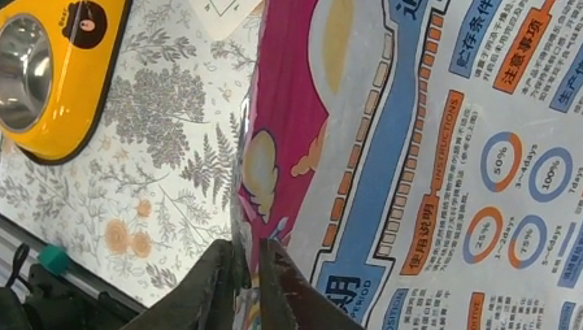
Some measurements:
Operator: What is the distance between the camera and pixel (217, 289)?
(1) 4.0 centimetres
(2) 6.7 centimetres
(3) 11.2 centimetres
Robot: 3
Operator: distance from camera to pixel (134, 290)?
(1) 37.1 centimetres
(2) 60.0 centimetres
Robot: 2
Operator: Check: pixel (152, 159) nearer than 120 centimetres to camera?
(1) No
(2) Yes
Robot: 2
Operator: how far pixel (314, 205) from pixel (217, 289)
(1) 3.2 centimetres
(2) 6.8 centimetres
Robot: 2
